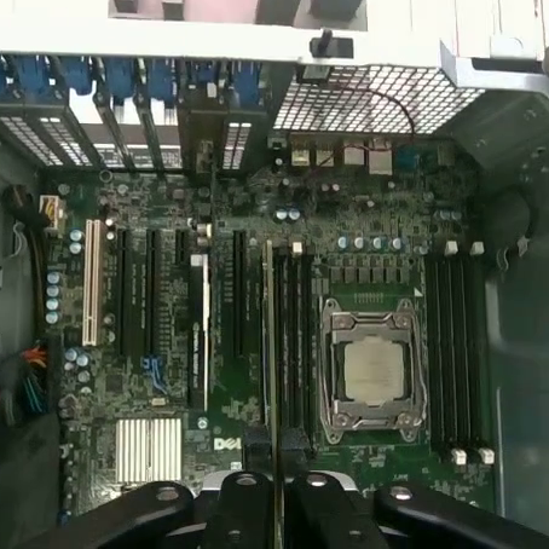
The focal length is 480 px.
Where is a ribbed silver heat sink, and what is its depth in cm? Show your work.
Pixel: (150, 448)
Opposite edges: (116, 451), (181, 451)
Span in pixels = 181 - 116 = 65 px
Physical span ≈ 4.3 cm
Depth = focal length · physical span / span in pixels = 480 · 4.3 / 65 = 31.8 cm
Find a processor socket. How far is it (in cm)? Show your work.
Pixel: (373, 370)
Opposite edges: (370, 312), (373, 429)
Span in pixels = √((373 - 370)² + (429 - 312)²) = 117 px
Physical span ≈ 8.3 cm
Depth = focal length · physical span / span in pixels = 480 · 8.3 / 117 = 34.1 cm
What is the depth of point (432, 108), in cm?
28.7
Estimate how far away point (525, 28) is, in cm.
40.6
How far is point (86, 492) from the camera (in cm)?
32.3
